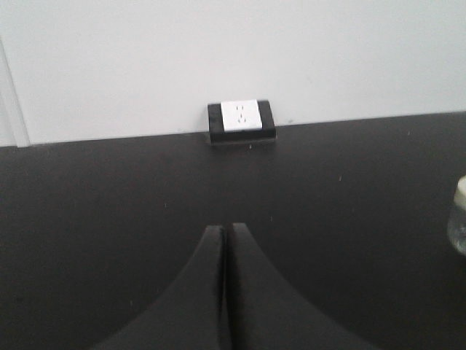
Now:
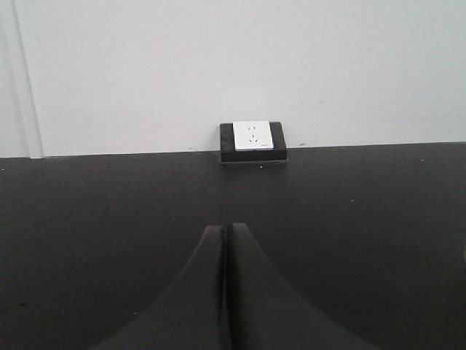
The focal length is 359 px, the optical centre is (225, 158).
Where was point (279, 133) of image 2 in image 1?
[268, 112]
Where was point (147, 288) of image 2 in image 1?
[142, 277]
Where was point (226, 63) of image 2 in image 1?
[211, 42]
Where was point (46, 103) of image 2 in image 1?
[28, 90]
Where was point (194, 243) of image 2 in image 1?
[186, 230]
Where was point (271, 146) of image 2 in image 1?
[259, 126]
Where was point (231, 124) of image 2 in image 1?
[218, 104]
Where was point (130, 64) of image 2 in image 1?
[112, 46]
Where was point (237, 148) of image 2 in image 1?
[225, 129]
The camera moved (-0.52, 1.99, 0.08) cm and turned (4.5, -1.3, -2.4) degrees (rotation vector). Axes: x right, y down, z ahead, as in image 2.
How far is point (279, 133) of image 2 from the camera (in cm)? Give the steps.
Same point in image 1: (268, 112)
Lens distortion: small
With the camera's turn undone = (268, 112) rotated by (-4.5, 1.3, 2.4) degrees = (277, 142)
Disparity in y = 142 - 133 = 9 px, too small to triangulate
Depth by eye ≈ 83.0 cm
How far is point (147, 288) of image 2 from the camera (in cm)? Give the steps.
Same point in image 1: (142, 277)
Lens distortion: small
With the camera's turn undone = (142, 277) rotated by (-4.5, 1.3, 2.4) degrees = (143, 305)
Disparity in y = 305 - 288 = 17 px
Pixels from centre = 305 - 158 = 147 px
Depth = (focal length × move down - pixels from centre × move ahead) / disparity = (359 × 1.99 - 147 × 0.08) / 17 = (714.41 - 11.76) / 17 = 702.65 / 17 = 41.3 cm
